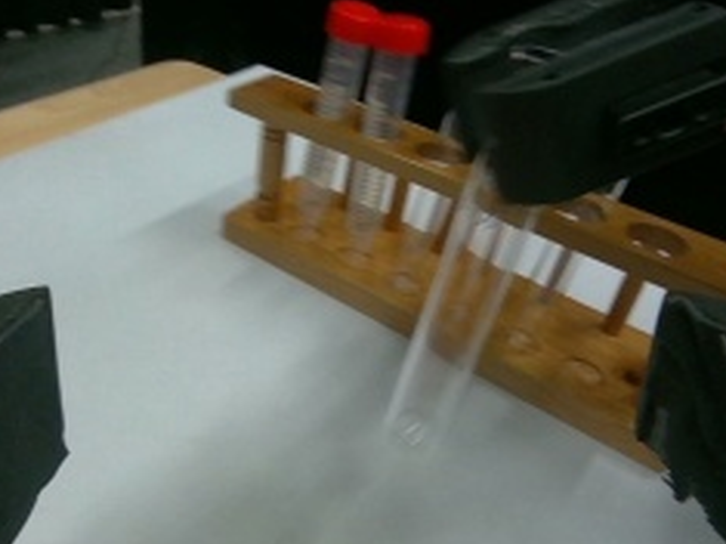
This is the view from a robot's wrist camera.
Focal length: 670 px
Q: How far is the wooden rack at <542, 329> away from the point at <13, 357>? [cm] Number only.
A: 27.9
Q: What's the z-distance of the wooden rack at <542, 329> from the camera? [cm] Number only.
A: 32.3
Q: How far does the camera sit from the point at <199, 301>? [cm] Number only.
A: 32.1
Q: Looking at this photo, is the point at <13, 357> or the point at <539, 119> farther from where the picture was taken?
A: point at <539, 119>
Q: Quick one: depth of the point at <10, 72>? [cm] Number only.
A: 196.7
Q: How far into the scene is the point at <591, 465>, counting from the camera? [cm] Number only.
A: 28.0
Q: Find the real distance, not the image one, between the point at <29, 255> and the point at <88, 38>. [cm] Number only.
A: 224.0
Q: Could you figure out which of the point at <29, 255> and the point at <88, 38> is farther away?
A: point at <88, 38>
